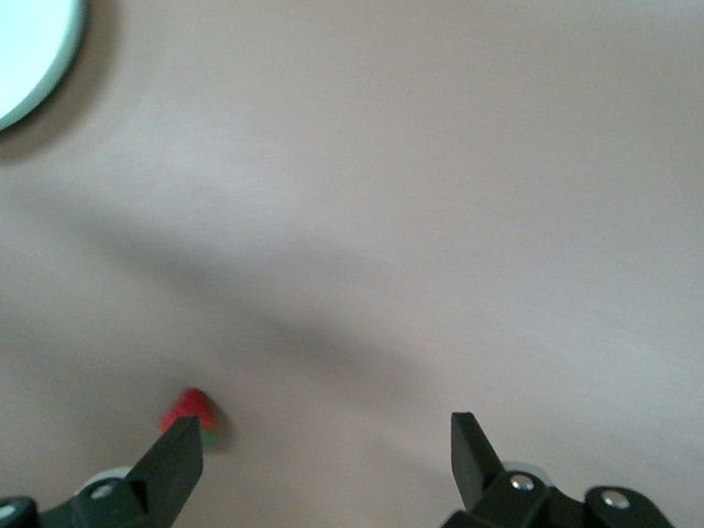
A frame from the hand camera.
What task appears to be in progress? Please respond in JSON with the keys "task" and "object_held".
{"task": "possibly reaching for a small red object on a pale surface", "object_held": null}
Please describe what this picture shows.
The picture shows a small red, strawberry-like object with a bit of green on a plain pale surface, with two black gripper fingers along the bottom edge and part of a rounded pale-turquoise object in the upper left corner.
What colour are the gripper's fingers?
Black
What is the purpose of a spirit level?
A spirit level is used to check whether a surface is perfectly horizontal or vertical.
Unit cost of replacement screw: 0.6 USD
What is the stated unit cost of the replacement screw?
0.6 USD
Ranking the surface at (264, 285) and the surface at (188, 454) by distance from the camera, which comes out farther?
The surface at (264, 285) lies farther out.
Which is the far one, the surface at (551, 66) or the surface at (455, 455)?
The more distant is the surface at (551, 66).
